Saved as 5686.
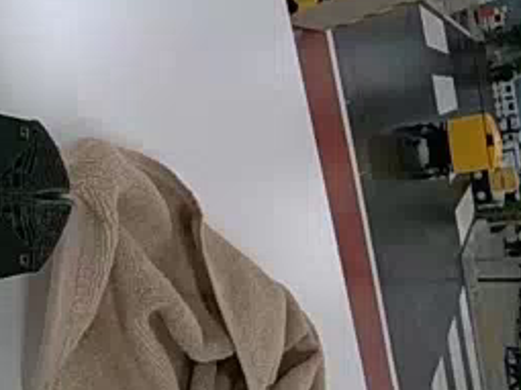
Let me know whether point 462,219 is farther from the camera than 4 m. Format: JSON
{"result": true}
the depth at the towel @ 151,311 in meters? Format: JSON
{"result_m": 0.29}
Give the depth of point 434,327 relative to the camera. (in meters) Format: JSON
{"result_m": 4.55}
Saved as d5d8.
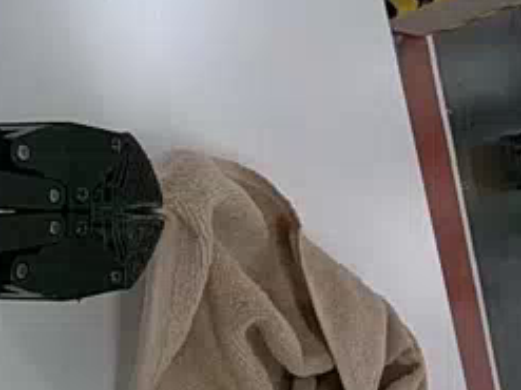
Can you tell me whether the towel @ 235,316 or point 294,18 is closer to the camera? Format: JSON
{"result": "towel @ 235,316"}
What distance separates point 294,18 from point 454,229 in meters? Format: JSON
{"result_m": 2.73}
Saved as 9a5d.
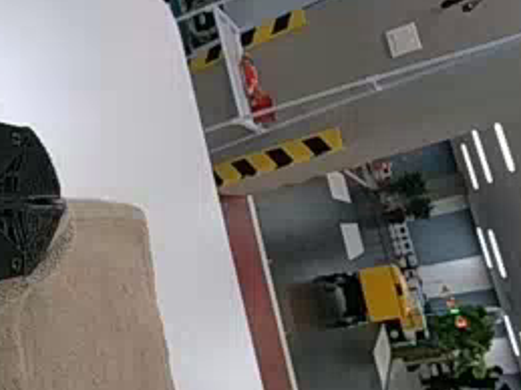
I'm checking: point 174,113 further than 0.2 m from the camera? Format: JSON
{"result": true}
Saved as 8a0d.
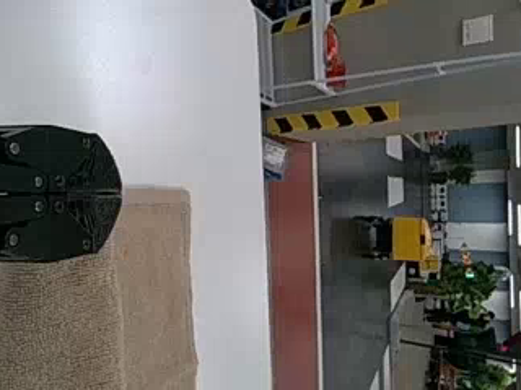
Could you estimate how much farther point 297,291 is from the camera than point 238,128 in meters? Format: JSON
{"result_m": 2.26}
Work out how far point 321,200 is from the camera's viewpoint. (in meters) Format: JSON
{"result_m": 3.31}
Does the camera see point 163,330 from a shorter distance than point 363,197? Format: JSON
{"result": true}
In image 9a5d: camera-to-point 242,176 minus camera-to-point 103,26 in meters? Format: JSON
{"result_m": 1.83}
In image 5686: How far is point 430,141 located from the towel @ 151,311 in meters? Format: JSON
{"result_m": 4.78}
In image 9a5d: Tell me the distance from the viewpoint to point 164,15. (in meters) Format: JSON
{"result_m": 0.53}
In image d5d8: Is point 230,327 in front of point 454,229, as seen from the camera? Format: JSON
{"result": true}
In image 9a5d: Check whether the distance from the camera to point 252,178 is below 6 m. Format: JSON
{"result": true}
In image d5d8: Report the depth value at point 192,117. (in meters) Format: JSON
{"result_m": 0.34}
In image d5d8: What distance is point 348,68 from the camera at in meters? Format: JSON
{"result_m": 0.49}
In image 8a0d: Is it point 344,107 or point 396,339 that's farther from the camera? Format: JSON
{"result": "point 396,339"}
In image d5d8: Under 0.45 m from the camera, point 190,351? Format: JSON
{"result": true}
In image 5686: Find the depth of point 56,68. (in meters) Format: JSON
{"result_m": 0.29}
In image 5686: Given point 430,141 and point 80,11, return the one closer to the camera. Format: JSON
{"result": "point 80,11"}
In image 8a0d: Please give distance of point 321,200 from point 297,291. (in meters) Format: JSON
{"result_m": 0.93}
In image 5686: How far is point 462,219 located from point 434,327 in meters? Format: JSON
{"result_m": 2.72}
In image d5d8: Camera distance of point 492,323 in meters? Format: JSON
{"result_m": 3.17}
